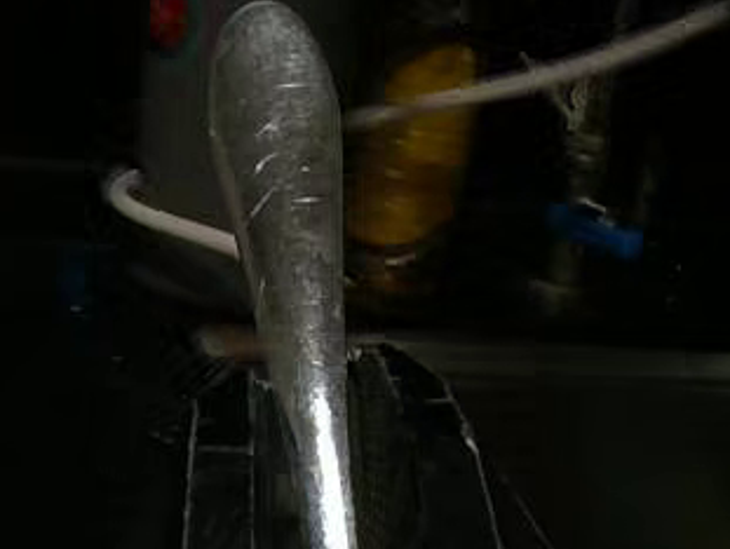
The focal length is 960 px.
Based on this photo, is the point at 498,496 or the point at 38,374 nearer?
the point at 498,496

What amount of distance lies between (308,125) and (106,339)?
0.363m

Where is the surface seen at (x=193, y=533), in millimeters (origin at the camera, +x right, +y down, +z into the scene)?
(-13, 20, 74)

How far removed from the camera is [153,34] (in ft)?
1.676

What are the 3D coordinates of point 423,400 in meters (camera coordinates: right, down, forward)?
(0.005, 0.012, 0.092)

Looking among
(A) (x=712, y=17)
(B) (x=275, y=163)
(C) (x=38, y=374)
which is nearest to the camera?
(B) (x=275, y=163)

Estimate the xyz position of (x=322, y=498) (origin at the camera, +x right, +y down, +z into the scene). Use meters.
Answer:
(-0.004, 0.021, 0.090)

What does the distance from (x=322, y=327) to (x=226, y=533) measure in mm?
41

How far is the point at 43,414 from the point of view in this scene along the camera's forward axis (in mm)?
378

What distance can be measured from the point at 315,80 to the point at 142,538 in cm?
7.5

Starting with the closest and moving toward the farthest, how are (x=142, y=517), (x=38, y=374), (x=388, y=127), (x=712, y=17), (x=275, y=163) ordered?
(x=142, y=517) → (x=275, y=163) → (x=38, y=374) → (x=712, y=17) → (x=388, y=127)

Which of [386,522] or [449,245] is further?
[449,245]

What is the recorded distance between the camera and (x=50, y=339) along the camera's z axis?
452 millimetres

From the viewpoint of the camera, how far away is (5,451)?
34.2cm

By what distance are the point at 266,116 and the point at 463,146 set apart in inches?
19.89

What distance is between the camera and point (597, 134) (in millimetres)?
634

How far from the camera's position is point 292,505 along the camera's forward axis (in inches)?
3.55

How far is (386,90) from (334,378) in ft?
1.683

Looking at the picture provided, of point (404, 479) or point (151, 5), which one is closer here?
point (404, 479)

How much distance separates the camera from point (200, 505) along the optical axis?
7.7cm

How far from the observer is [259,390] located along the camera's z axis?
10.3 centimetres

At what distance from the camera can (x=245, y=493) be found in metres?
0.079

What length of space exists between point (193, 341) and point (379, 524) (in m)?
0.412
